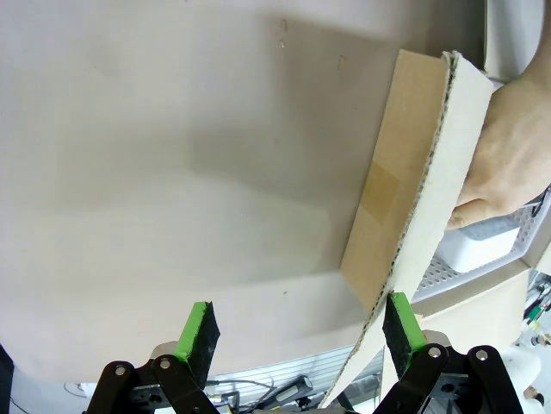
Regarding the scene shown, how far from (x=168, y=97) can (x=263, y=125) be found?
0.258 feet

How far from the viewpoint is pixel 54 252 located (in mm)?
220

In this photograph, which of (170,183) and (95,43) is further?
(170,183)

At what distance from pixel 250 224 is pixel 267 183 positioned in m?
0.04

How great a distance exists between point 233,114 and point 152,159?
0.07 metres

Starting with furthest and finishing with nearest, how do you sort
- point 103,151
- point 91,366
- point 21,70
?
point 91,366 → point 103,151 → point 21,70

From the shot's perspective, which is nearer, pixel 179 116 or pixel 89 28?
pixel 89 28

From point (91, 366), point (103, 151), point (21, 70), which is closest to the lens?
point (21, 70)

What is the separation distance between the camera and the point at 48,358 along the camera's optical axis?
26.2 cm

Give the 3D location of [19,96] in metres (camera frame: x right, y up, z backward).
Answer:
(-0.171, 0.081, -0.154)

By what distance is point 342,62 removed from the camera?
0.23 metres

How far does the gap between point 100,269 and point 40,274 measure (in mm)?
59

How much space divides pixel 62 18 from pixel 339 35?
0.679 feet

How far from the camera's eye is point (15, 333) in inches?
8.97

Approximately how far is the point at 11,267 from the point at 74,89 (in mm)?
163

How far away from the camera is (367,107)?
10.14 inches

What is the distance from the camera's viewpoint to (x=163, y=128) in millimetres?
220

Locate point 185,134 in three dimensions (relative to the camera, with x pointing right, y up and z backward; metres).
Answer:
(-0.064, 0.061, -0.229)

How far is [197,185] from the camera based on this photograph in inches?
10.06

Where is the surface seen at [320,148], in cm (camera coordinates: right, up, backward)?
(4.7, 5.8, -27.2)

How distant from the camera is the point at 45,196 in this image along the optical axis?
19.7 cm

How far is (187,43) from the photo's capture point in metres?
0.20
